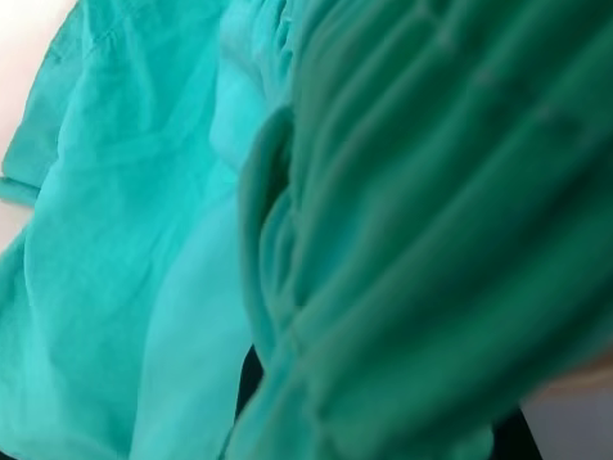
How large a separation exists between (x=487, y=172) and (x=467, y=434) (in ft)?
0.104

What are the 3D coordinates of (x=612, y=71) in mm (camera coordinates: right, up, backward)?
(39, 20, -64)

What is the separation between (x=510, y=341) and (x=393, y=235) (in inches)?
0.73

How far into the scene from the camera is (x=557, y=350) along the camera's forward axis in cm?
6.3

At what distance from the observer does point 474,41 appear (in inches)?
2.83

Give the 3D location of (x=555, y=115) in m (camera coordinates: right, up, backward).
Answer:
(0.033, 0.015, -0.067)

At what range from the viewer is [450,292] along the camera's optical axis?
6.2cm

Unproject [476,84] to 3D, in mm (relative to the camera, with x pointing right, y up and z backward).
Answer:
(24, 20, -70)

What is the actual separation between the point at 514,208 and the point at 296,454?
0.040 m

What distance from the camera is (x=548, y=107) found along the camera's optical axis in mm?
67

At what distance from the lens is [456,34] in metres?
0.073

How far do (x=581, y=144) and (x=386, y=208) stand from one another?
0.086 feet

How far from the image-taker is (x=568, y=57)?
0.068m

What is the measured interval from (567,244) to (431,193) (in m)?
0.018

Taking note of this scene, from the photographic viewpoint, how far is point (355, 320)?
2.47 inches

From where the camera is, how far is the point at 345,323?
0.208 ft

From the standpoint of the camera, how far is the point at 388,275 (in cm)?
6.4
